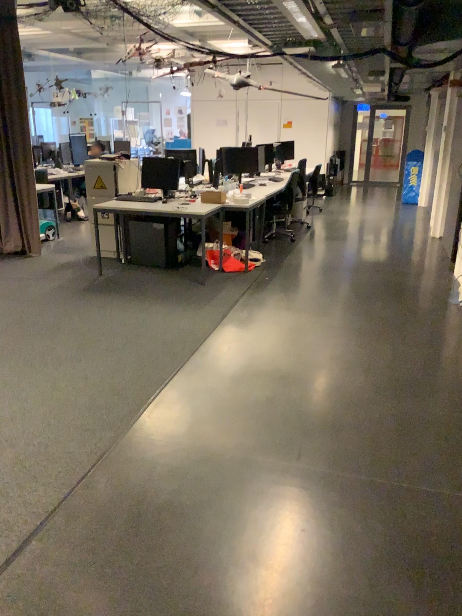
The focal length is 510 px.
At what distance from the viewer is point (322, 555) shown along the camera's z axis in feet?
6.11

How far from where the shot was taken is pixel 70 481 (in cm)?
224

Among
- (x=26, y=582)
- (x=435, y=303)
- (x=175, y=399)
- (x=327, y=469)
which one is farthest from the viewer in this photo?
(x=435, y=303)

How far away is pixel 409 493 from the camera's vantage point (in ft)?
7.16

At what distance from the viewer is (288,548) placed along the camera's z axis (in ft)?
6.21

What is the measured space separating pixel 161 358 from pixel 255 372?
0.65 metres

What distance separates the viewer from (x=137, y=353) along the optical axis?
3.51 metres

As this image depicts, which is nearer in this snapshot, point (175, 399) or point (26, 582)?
point (26, 582)

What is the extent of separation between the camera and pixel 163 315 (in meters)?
4.25

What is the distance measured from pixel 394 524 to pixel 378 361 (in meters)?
1.54

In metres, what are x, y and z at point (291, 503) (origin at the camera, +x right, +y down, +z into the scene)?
(0.25, 0.84, 2.12)

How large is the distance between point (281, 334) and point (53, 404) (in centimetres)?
175

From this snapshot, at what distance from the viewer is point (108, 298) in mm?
4648

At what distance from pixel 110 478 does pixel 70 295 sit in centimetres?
274

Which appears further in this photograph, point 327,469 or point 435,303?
point 435,303

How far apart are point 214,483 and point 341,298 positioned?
2.81 meters

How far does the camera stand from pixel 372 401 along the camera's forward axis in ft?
9.57

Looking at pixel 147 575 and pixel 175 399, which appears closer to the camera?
pixel 147 575

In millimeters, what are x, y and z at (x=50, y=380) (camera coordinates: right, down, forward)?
(-1100, 484, 3135)

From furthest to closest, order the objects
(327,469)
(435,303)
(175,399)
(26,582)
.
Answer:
(435,303), (175,399), (327,469), (26,582)

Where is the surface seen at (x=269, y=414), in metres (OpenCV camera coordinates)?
(0.22, 0.62, 2.81)

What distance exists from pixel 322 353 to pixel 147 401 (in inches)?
51.6

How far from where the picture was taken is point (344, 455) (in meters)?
2.45
